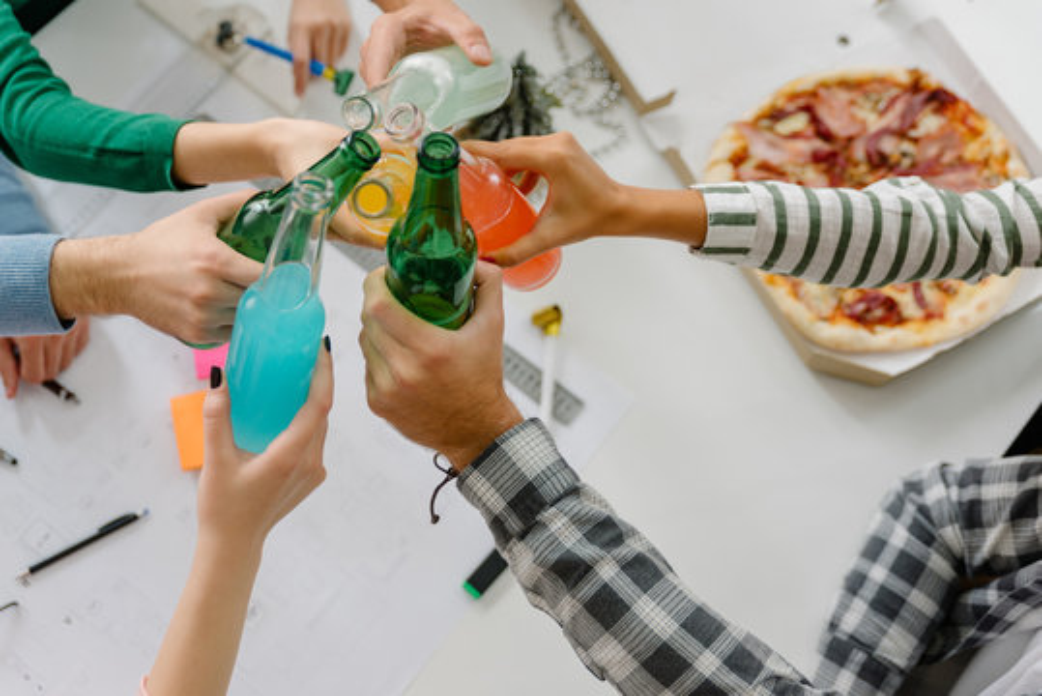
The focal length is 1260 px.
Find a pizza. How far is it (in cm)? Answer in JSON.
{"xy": [865, 157], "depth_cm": 136.6}
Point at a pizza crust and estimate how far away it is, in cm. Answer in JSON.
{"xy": [843, 327], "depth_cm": 125.4}
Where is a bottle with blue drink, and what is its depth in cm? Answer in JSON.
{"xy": [281, 321], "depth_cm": 79.2}
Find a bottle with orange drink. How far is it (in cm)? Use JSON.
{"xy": [476, 198], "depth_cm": 98.4}
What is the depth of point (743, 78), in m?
1.387
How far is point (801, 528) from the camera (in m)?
1.222
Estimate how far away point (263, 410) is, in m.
0.842
